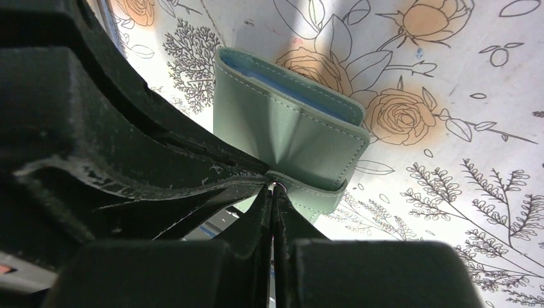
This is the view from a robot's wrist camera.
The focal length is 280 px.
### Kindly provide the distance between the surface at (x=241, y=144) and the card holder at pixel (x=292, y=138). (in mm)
32 mm.

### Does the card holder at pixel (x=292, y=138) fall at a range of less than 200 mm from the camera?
Yes.

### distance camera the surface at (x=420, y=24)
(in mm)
91 mm.

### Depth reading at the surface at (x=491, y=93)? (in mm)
92 mm.

